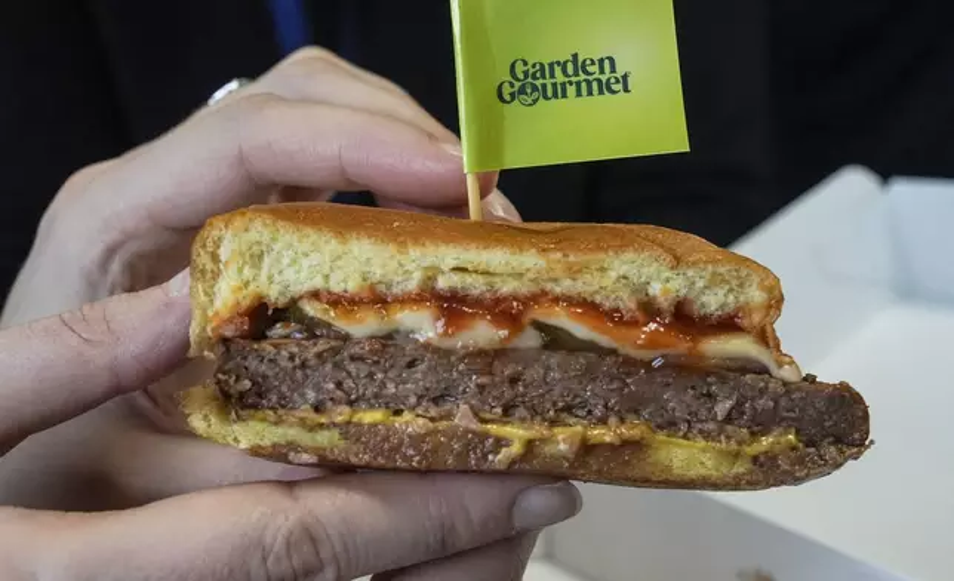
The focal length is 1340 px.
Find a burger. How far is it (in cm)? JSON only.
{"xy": [501, 352], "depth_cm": 20.9}
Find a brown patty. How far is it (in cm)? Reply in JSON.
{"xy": [532, 386], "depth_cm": 20.8}
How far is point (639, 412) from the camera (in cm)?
20.9
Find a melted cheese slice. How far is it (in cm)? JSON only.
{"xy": [534, 338], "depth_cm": 21.1}
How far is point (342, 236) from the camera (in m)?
0.204
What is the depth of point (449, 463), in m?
0.206
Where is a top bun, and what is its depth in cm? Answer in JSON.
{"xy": [467, 266], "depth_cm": 20.5}
